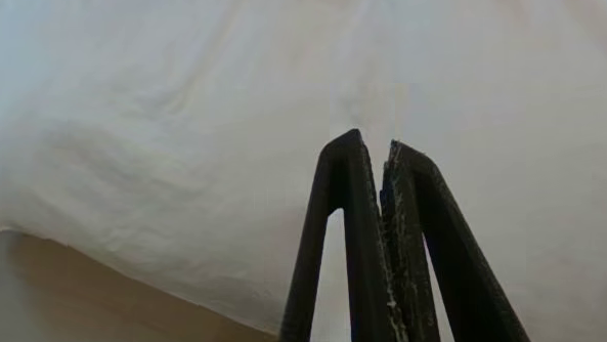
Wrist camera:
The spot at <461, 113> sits 38.6 centimeters from the camera.
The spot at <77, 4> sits 73.5 centimeters from the camera.
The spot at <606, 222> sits 32.3 centimeters from the camera.
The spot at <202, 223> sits 55.6 centimeters from the camera.
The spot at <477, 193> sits 36.6 centimeters from the camera.
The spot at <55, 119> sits 66.0 centimeters from the camera.
